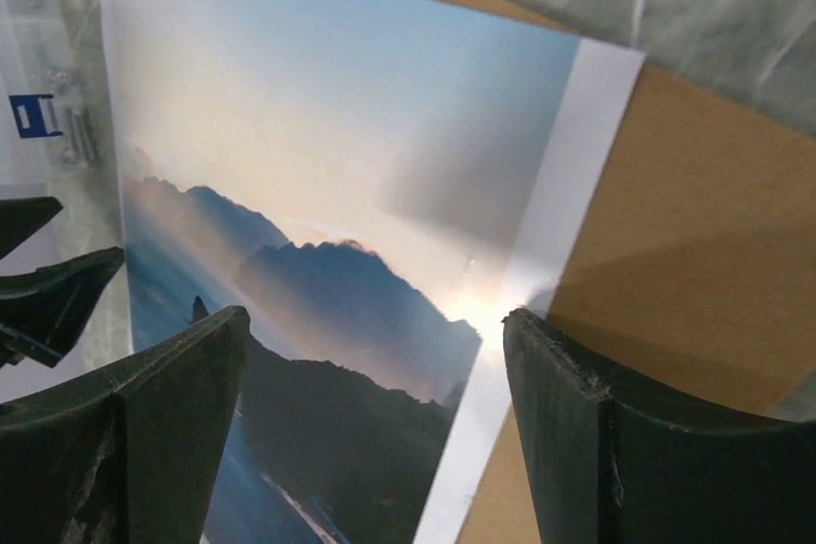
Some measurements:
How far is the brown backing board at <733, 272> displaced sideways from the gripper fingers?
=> 0.081 m to the right
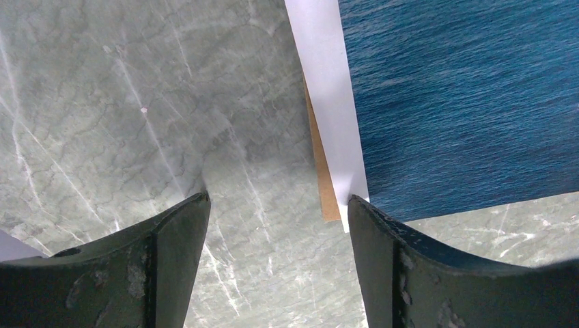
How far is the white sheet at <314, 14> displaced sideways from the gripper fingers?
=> 0.015 m to the right
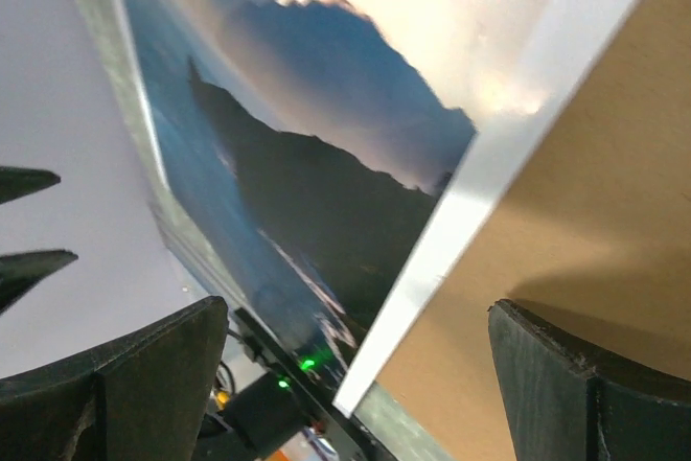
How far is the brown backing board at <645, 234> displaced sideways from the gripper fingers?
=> 0.070 m to the right
